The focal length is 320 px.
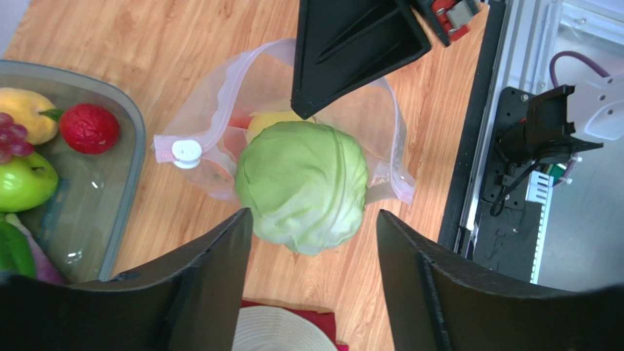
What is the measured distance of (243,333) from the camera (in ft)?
1.38

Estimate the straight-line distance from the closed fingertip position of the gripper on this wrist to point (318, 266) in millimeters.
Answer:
335

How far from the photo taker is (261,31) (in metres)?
0.51

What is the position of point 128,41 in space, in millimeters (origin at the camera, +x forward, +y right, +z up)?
(487, -291, 214)

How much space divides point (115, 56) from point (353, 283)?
0.50 m

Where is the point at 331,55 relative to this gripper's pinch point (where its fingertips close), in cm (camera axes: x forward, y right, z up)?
(0.7, 0.8, 8.0)

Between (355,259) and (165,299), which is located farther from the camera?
(355,259)

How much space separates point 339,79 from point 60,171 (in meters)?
0.47

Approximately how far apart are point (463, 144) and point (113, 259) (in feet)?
1.74

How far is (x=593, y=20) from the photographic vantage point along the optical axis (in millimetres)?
569

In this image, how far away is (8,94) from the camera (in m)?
0.39

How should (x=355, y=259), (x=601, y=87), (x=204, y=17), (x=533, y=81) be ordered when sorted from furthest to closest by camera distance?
(x=533, y=81) > (x=204, y=17) > (x=355, y=259) > (x=601, y=87)

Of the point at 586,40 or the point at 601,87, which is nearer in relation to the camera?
the point at 601,87

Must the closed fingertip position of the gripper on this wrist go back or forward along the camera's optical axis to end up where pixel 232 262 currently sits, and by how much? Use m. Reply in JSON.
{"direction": "back", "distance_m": 0.037}

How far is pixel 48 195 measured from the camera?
407mm

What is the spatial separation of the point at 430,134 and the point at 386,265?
1.408 feet

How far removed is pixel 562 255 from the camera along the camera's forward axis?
1.636ft

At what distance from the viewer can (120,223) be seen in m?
0.38

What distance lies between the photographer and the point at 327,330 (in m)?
0.44

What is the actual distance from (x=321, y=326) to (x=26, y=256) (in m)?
0.38

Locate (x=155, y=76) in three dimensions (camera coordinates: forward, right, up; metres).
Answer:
(0.483, -0.247, 0.157)

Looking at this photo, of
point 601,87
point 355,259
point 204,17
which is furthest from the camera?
point 204,17

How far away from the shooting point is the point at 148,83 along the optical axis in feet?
1.58

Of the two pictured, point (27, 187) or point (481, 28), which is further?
point (481, 28)

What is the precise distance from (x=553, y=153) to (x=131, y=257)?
583mm

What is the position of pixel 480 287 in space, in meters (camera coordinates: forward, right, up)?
(0.064, 0.033, -0.022)

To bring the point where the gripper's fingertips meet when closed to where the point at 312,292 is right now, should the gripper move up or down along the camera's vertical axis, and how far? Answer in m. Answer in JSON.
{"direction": "down", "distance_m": 0.147}
